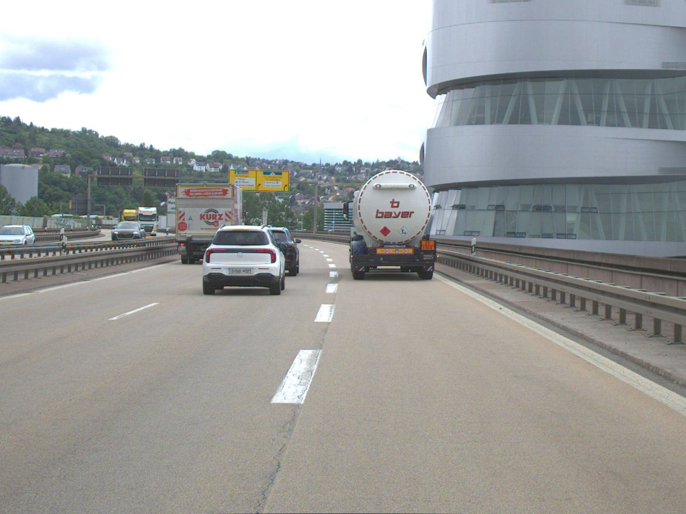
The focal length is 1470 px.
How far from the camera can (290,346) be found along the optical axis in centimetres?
1930

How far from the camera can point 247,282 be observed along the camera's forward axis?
1335 inches

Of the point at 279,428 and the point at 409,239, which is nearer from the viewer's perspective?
the point at 279,428

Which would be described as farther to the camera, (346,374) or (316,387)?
(346,374)

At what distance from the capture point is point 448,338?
67.8 ft

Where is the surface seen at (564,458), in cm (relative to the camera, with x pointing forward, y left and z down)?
(1009, -152, 137)

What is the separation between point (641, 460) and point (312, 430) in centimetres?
264

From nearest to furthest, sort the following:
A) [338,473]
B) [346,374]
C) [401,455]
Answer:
[338,473], [401,455], [346,374]

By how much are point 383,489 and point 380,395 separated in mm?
5047

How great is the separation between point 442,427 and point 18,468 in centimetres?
358

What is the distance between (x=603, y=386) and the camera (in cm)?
1467

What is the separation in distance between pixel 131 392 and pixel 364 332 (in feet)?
27.6

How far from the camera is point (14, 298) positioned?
31080 mm

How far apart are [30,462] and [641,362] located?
946 centimetres

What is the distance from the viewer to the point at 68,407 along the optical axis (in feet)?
41.5

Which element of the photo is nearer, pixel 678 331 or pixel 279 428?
pixel 279 428

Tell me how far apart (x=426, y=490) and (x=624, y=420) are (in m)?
3.82

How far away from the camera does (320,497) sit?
8.51m

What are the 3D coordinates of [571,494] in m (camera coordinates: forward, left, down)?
(8.64, -1.34, 1.39)

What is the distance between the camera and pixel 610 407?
12.9 meters

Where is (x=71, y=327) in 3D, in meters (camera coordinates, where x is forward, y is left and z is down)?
(22.75, 4.21, 1.08)

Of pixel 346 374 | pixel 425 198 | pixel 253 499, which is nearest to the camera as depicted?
pixel 253 499

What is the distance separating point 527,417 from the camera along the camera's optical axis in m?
12.2
